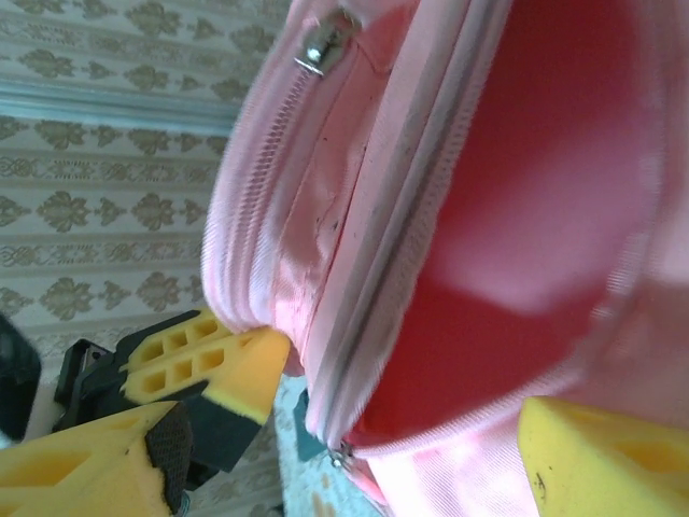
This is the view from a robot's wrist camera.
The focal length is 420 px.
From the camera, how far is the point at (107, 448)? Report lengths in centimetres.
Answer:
7.0 centimetres
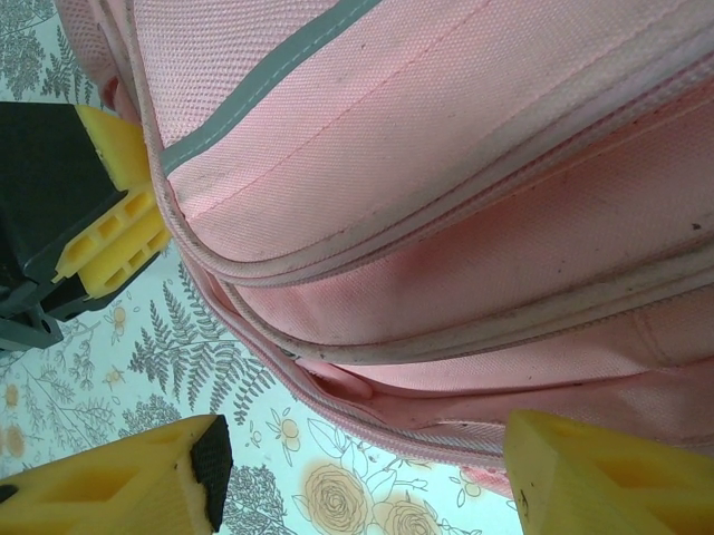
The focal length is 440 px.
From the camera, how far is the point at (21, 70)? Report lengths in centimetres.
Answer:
35.5 centimetres
